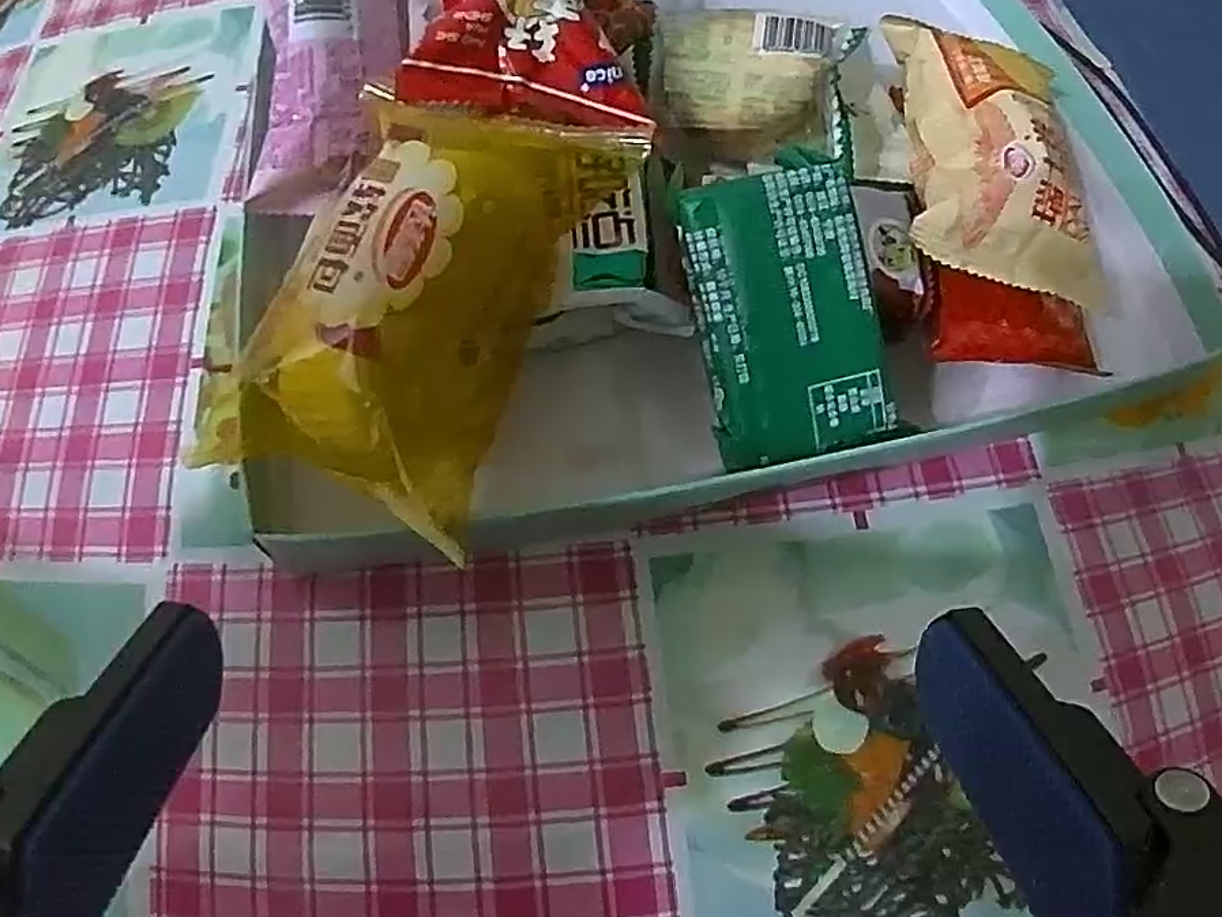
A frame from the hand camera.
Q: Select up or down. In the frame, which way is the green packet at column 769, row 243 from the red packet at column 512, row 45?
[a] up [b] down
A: b
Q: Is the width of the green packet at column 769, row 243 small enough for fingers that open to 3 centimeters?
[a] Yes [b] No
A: b
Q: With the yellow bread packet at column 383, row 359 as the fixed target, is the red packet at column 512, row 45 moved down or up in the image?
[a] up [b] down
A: b
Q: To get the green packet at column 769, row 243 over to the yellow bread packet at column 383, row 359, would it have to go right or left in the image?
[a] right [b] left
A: b
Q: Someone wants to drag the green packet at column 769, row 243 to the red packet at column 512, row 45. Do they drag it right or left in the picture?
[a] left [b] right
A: a
